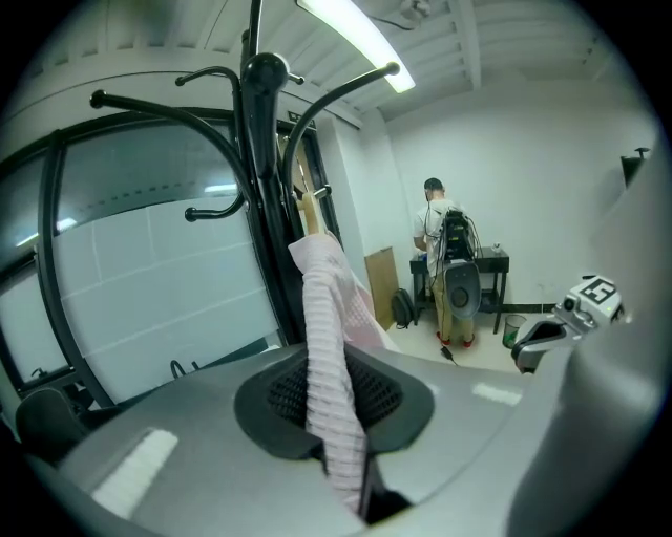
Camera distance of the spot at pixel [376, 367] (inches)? 2.6 in
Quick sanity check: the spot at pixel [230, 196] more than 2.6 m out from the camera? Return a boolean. false
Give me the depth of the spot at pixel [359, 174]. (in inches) 67.2 in
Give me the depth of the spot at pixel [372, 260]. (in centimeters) 173.0 cm
